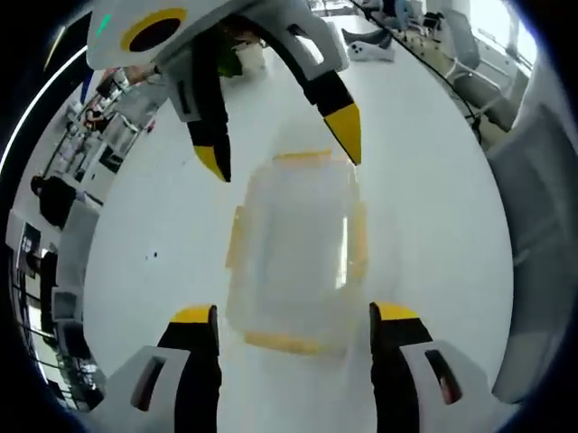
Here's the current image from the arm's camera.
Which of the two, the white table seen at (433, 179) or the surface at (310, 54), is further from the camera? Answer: The white table seen at (433, 179)
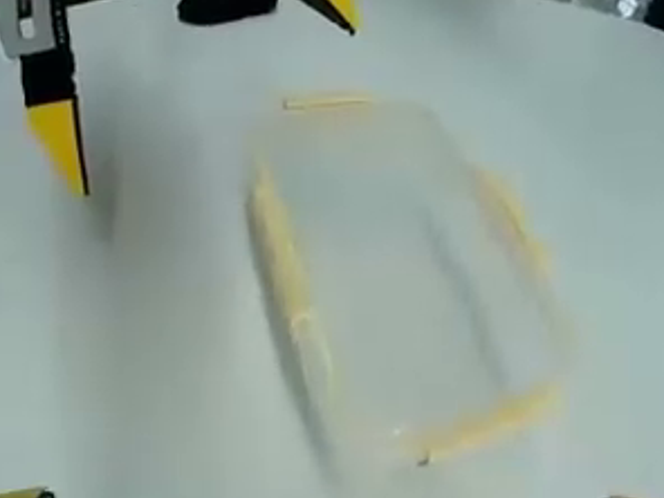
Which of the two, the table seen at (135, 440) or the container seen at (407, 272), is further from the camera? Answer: The container
